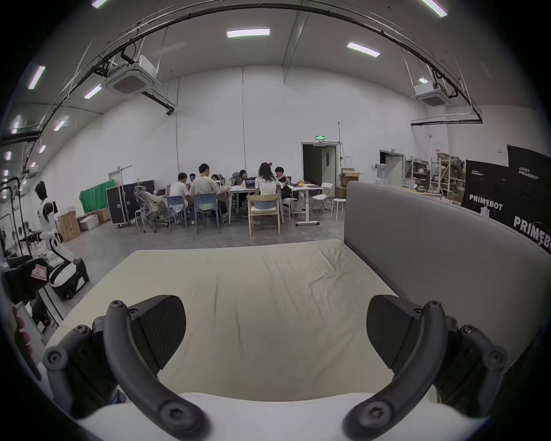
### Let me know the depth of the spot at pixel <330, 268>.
964 millimetres

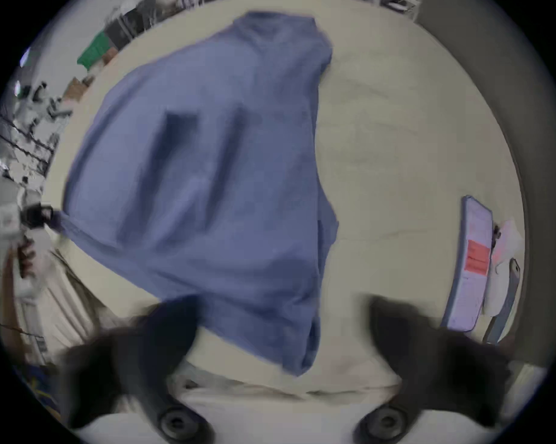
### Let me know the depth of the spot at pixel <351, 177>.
162 millimetres

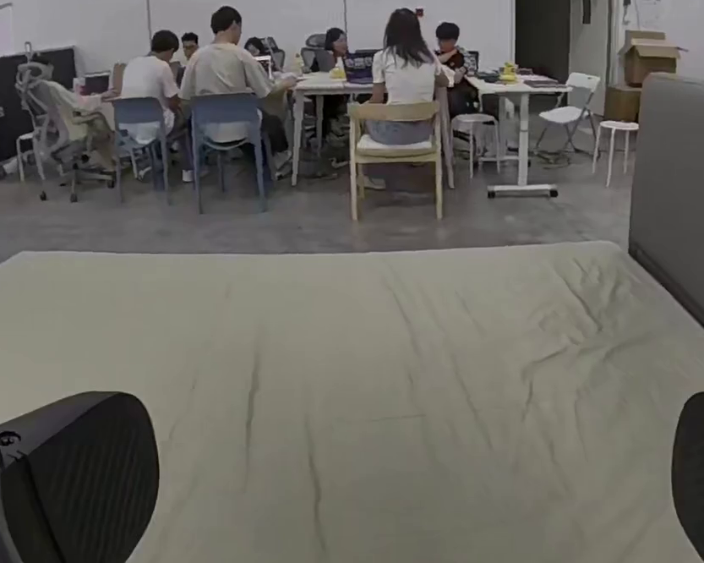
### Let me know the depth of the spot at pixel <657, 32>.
4881 millimetres

